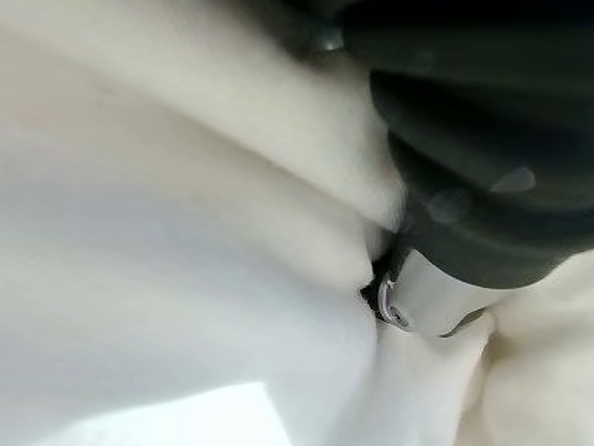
Estimate depth: the surface at x=557, y=339.
about 9.5 centimeters

From where this photo was taken, how far away is the surface at x=375, y=154?
about 8.2 centimeters

How far does the camera sit from the surface at x=361, y=64?
about 8.1 centimeters

I'd like the distance from the camera to the surface at x=60, y=57.
about 7.8 centimeters

I want to know how far the surface at x=0, y=180 is from the camera.
about 8.4 centimeters

What's the depth to the surface at x=66, y=103?
about 8.3 centimeters

Say the depth of the surface at x=527, y=262.
about 8.2 centimeters

